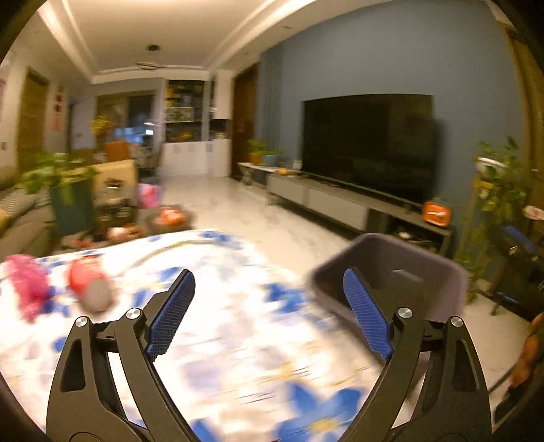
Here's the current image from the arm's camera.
Tell me the distance from the viewpoint to the floral cloth @ (x=237, y=340).
Answer: 0.17 m.
Checking: how far is the spot at (x=294, y=153) from my camera right now?
Answer: 2.58 m.
How far does the camera sit from the spot at (x=102, y=196)?
Answer: 0.76 m.
Which one is deeper in the image, the spot at (x=419, y=262) or the spot at (x=192, y=118)?
Answer: The spot at (x=192, y=118).
For this image, is the camera closer to the spot at (x=108, y=106) or not, when compared with the spot at (x=324, y=219)?
Answer: No.
